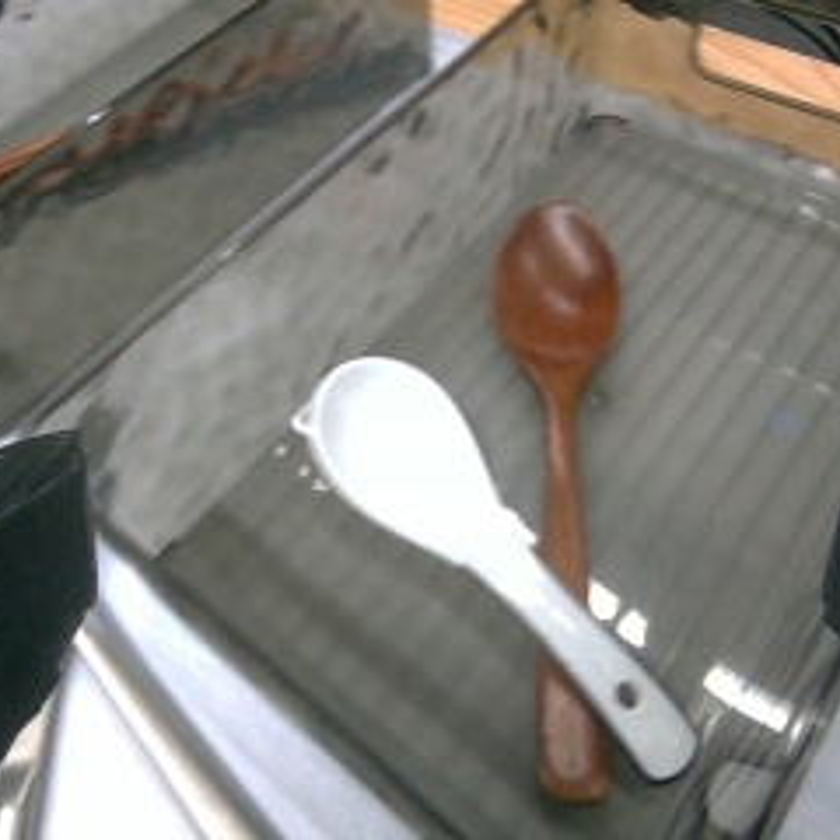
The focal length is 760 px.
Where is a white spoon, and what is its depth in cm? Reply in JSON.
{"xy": [393, 446], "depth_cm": 21.8}
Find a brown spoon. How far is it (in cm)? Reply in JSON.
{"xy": [554, 271], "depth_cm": 24.0}
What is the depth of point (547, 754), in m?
0.178
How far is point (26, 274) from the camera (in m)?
0.232
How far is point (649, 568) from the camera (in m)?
0.207
